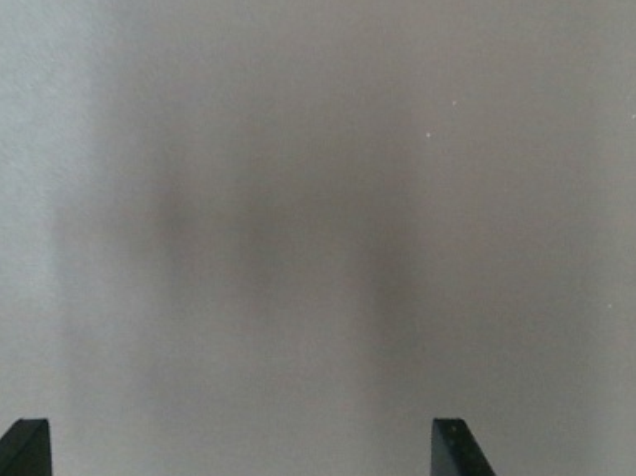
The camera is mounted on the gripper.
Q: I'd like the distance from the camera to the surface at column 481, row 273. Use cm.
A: Approximately 30.8 centimeters
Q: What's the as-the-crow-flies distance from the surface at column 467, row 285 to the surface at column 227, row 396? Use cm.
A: Approximately 12.1 centimeters
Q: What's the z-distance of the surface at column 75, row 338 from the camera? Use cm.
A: Approximately 26.5 centimeters
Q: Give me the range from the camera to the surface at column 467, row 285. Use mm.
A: Approximately 307 millimeters
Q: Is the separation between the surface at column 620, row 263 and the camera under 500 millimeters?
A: Yes
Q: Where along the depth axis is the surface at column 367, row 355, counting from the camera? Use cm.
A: Approximately 30.0 centimeters
